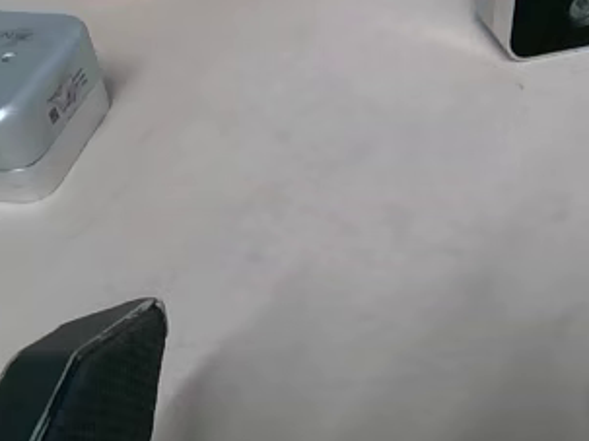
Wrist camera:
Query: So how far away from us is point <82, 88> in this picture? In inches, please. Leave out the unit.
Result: 6.8
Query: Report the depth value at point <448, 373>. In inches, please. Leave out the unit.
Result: 4.7
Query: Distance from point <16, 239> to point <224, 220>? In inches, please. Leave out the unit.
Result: 1.6
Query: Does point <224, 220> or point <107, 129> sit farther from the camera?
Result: point <107, 129>
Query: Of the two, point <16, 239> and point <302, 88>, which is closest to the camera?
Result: point <16, 239>
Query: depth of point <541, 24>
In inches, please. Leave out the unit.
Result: 7.2
